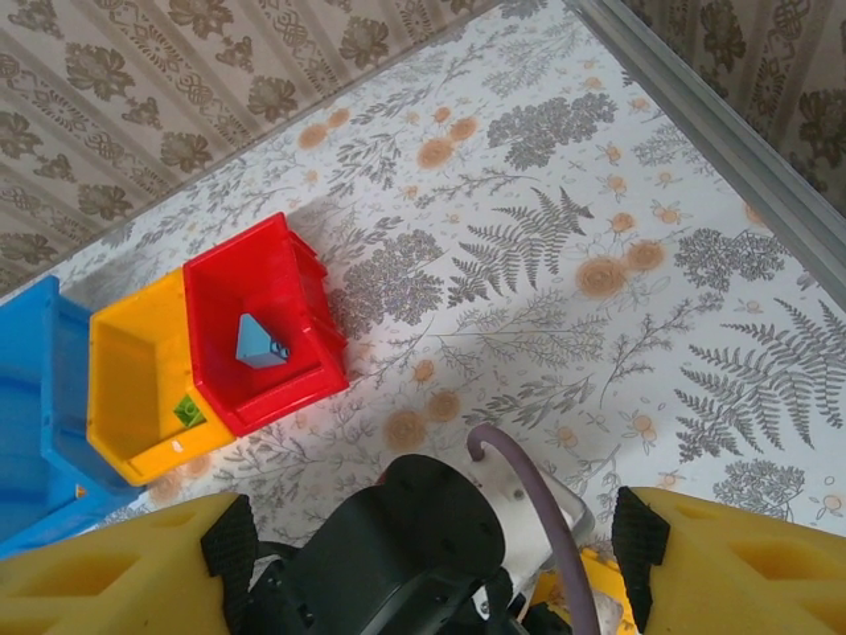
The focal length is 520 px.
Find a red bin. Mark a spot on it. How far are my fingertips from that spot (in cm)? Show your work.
Where the fingertips would meet: at (433, 514), depth ≈ 9.3 cm
Red bin: at (262, 274), depth ≈ 55.3 cm
Ahead = object depth − fingertip depth = 55.3 − 9.3 = 46.0 cm
Right of the fingertips ≈ -17.7 cm
Down from the fingertips ≈ -8.1 cm
Total distance = √(ahead² + right² + down²) = √(46.0² + (-17.7)² + (-8.1)²) = 49.9 cm
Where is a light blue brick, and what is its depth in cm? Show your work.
Position in the image: (259, 351)
Edge pixels: (243, 361), (268, 334)
Apparent span = √((268 − 243)² + (361 − 334)²) = 37 px
True span ≈ 3.6 cm
Distance from the camera = focal length × true span ÷ apparent span = 520 × 3.6 ÷ 37 = 50.6 cm
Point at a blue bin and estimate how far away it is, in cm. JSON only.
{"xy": [60, 488], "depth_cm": 55.8}
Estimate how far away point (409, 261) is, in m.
0.524
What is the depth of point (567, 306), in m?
0.447
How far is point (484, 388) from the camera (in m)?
0.444
